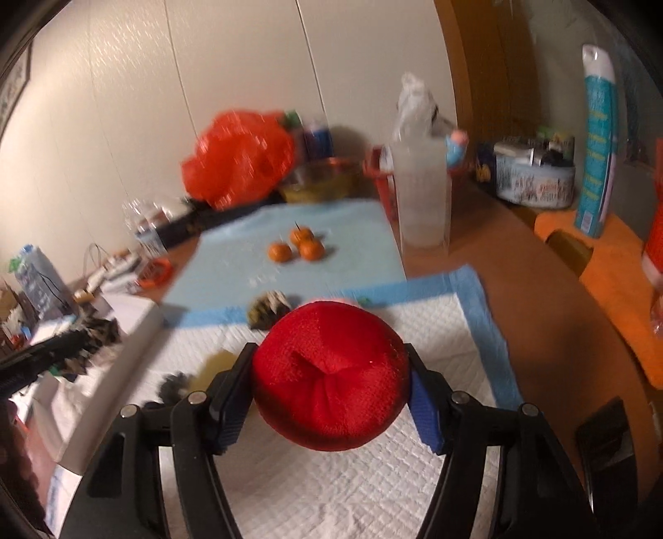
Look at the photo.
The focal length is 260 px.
Question: What is the distance between the camera and the spot at pixel (236,483)?
Answer: 15.1 cm

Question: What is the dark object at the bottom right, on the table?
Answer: a black smartphone

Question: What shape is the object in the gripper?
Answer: round, like a ball

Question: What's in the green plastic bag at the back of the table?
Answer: The plastic bag at the back is red, not green, and its contents can't be made out.

